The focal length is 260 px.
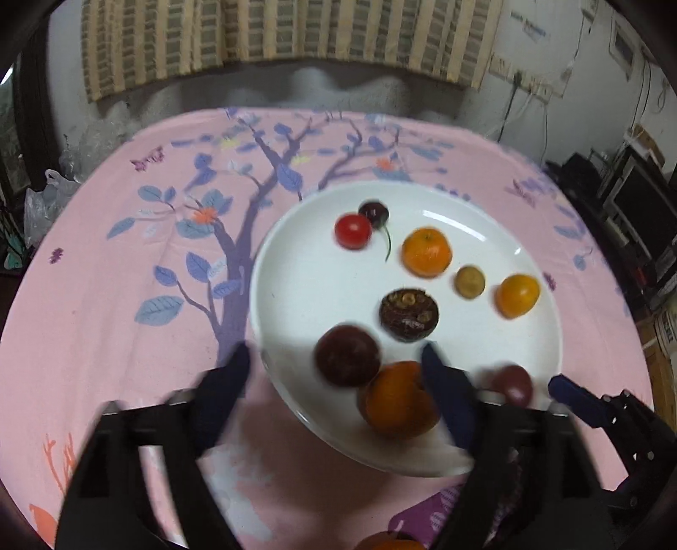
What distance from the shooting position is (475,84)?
54.5 centimetres

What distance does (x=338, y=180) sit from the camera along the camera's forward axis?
11.04 inches

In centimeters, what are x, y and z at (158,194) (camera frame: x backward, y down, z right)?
(-24.8, -10.0, -21.1)

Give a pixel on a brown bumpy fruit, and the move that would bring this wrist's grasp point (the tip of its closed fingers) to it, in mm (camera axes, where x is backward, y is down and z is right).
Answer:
[408, 314], offset (-34, -11, 49)

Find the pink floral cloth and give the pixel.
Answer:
(106, 339)

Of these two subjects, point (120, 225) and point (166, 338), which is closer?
point (166, 338)

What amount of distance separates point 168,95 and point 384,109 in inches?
31.35

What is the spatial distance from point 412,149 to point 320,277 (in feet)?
0.95

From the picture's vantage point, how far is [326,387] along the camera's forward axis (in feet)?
0.49

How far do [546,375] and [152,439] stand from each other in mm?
238

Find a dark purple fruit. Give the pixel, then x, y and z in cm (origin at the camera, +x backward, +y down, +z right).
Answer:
(347, 356), at (-13.0, 4.0, 0.6)

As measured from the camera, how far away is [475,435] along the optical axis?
60 mm

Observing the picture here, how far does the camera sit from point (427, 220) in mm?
249

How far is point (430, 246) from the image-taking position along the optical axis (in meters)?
0.20

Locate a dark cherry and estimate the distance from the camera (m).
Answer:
(373, 214), 0.224 m

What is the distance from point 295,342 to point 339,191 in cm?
14.3

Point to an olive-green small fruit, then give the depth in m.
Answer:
[470,281], 0.191 m

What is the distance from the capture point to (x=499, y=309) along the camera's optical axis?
20.1cm

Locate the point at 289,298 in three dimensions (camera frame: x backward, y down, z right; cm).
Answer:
(-18.2, 1.4, -3.2)

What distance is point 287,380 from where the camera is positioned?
0.433ft

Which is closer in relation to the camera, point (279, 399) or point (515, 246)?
point (279, 399)

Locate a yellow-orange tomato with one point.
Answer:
(517, 295)

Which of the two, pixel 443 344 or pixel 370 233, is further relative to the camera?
pixel 370 233
